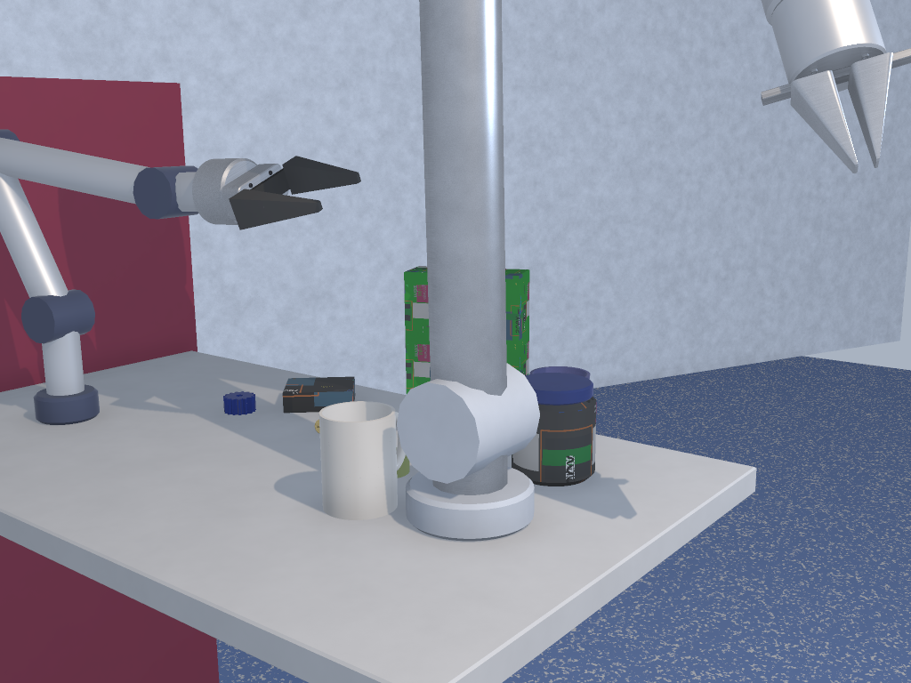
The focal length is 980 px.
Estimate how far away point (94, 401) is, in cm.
125.8
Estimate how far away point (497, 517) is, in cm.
87.2
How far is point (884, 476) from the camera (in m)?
3.54
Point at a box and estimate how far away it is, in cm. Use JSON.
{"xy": [317, 393], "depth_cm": 127.6}
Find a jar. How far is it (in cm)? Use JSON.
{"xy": [560, 431], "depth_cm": 98.9}
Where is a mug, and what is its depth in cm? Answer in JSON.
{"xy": [359, 460], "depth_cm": 91.3}
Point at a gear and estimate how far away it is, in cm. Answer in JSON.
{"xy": [239, 403], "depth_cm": 126.7}
